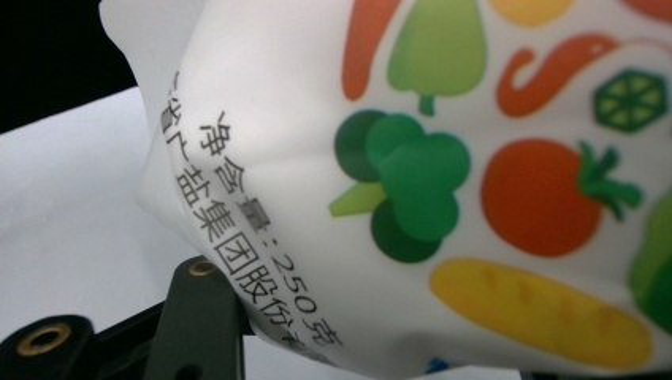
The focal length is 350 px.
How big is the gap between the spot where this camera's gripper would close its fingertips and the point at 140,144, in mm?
218

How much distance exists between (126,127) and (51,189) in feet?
0.24

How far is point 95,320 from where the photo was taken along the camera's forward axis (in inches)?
6.09

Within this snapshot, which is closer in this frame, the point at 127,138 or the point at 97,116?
the point at 127,138

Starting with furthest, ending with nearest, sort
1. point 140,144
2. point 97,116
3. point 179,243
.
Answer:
1. point 97,116
2. point 140,144
3. point 179,243

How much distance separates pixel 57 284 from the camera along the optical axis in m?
0.17

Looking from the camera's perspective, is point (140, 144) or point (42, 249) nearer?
point (42, 249)

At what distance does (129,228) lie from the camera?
7.68 inches

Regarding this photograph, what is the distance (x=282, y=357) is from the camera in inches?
5.32

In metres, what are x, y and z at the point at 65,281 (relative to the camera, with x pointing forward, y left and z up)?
(0.173, 0.136, -0.046)

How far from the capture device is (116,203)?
0.696ft

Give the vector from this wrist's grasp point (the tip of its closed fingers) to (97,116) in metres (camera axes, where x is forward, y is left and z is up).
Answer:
(0.185, 0.216, 0.073)

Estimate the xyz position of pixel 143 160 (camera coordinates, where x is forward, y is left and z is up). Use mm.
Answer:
(243, 136, 21)

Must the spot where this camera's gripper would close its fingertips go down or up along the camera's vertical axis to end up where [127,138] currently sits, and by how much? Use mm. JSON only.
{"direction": "up", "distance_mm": 49}

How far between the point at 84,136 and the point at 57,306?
0.16m

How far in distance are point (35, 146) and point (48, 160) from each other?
0.098ft

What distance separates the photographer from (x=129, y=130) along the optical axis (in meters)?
0.28

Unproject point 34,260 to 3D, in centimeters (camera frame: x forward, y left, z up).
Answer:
(18.5, 16.3, -3.8)

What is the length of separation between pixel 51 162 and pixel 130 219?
0.11m

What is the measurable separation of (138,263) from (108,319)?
0.098ft

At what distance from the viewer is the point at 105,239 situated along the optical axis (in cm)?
19.1

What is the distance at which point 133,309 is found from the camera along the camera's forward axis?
0.16 m

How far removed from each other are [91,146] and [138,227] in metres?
0.12

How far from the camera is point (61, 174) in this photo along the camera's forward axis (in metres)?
0.24

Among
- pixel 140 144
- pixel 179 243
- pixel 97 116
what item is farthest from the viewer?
pixel 97 116
